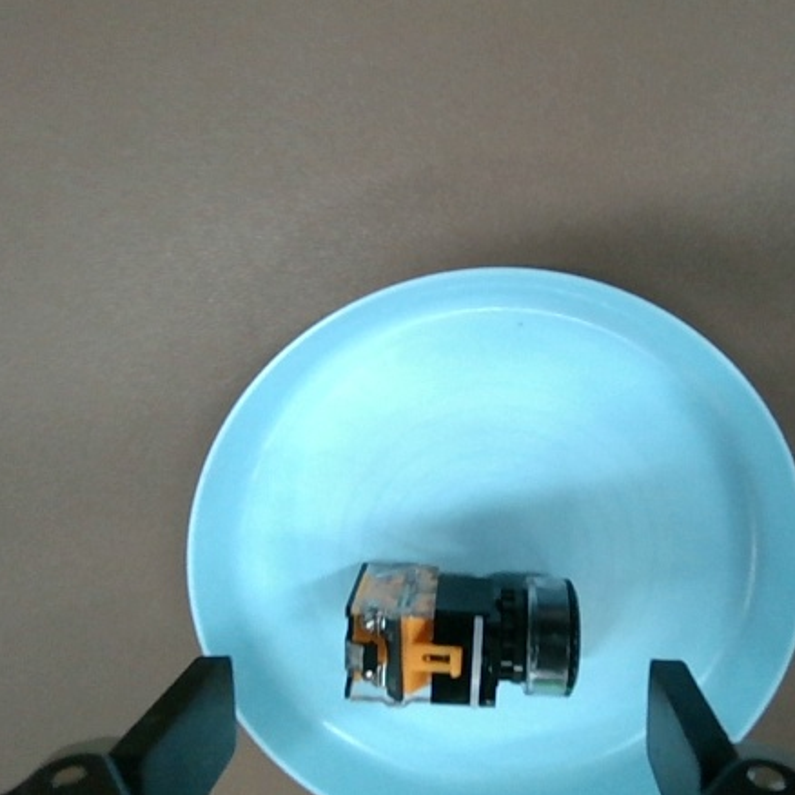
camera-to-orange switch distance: 19.5 centimeters
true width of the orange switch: 3.6 centimeters
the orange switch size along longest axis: 6.5 centimeters
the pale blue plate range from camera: 21.5 centimeters
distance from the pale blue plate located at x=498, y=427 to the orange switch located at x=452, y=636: 6.3 centimeters
